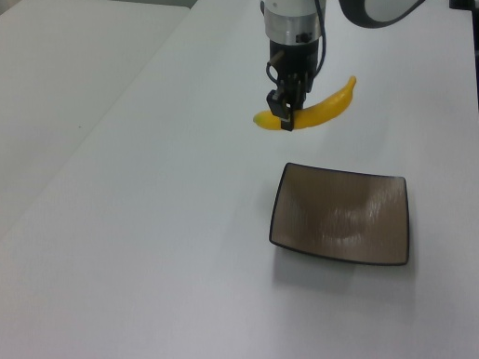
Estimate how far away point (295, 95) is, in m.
0.912
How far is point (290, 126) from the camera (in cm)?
96.1
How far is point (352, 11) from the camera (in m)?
0.727
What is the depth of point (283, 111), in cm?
90.1
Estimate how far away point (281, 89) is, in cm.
88.7
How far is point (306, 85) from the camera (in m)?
0.936
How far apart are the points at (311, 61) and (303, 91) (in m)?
0.088
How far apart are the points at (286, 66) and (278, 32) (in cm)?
6.3
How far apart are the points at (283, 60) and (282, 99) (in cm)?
6.1
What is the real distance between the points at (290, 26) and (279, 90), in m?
0.113
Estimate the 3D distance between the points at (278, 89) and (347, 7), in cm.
19.5
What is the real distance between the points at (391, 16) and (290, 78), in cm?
20.3
